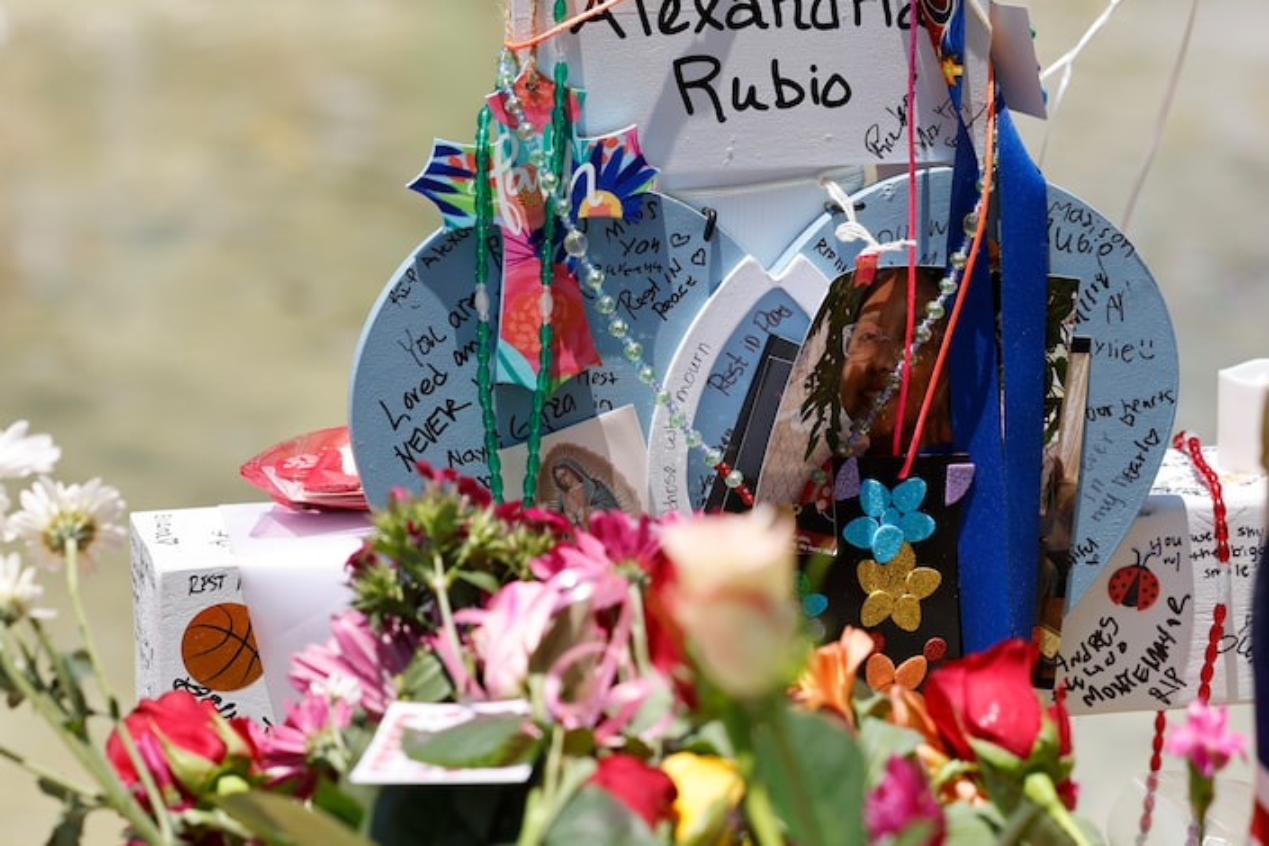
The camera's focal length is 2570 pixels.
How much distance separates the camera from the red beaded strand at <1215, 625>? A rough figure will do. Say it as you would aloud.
One hundred thirty-one centimetres
